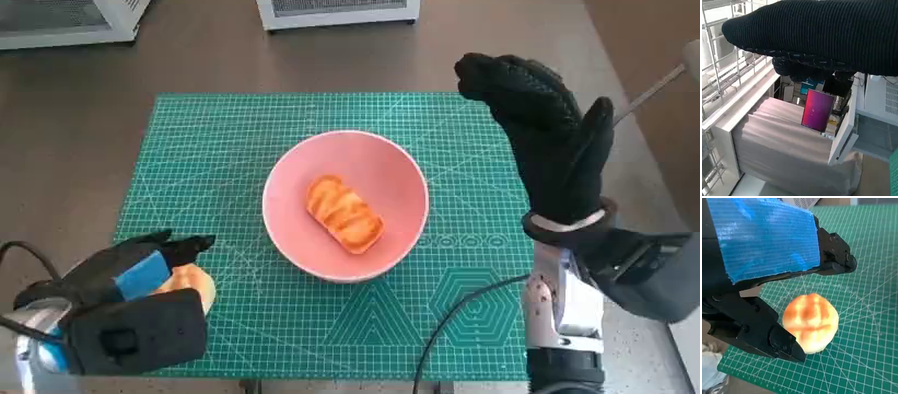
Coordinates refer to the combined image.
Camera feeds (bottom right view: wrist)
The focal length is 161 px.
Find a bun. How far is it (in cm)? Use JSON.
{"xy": [810, 322], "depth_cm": 19.4}
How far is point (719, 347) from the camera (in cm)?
105.0
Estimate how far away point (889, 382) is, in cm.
18.2
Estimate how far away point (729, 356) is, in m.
0.235
